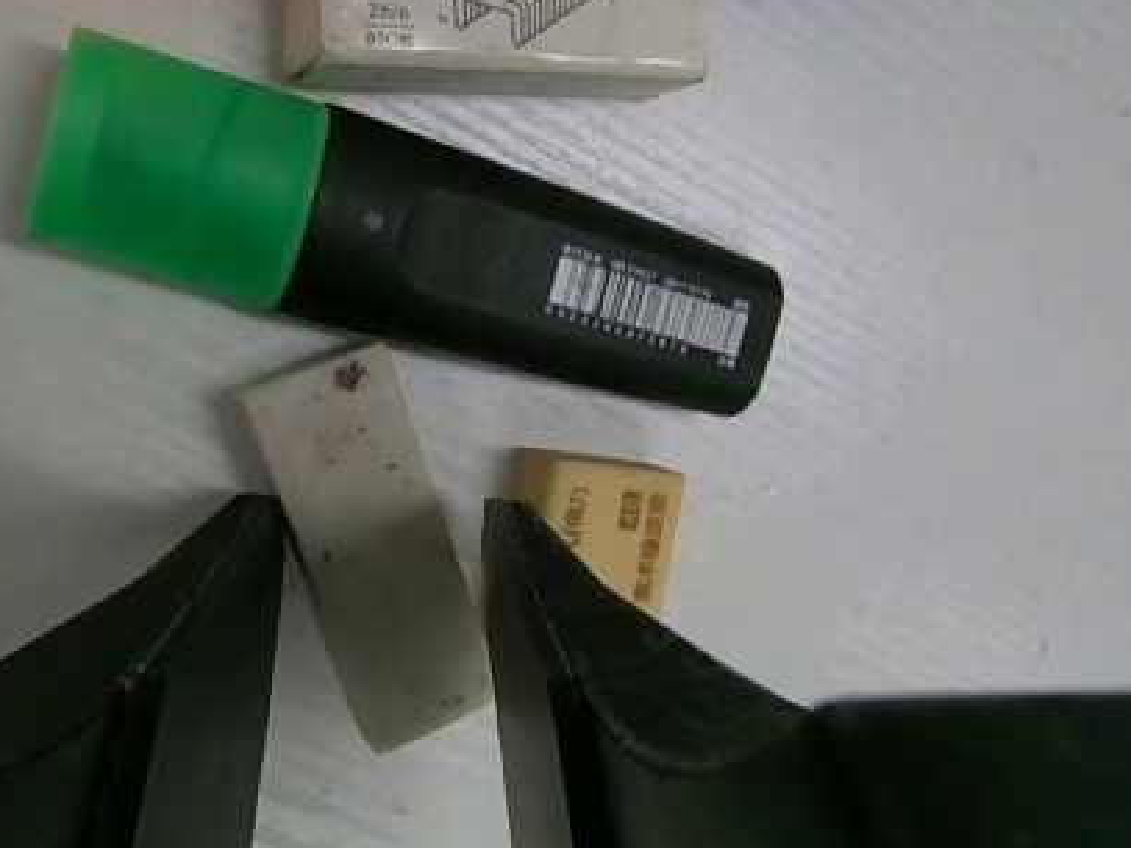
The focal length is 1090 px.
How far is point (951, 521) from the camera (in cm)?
18.7
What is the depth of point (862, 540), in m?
0.182
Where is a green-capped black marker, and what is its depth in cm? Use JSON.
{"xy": [226, 187], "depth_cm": 12.9}
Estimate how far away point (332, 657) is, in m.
0.147
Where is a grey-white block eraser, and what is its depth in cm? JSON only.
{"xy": [332, 424], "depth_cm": 14.3}
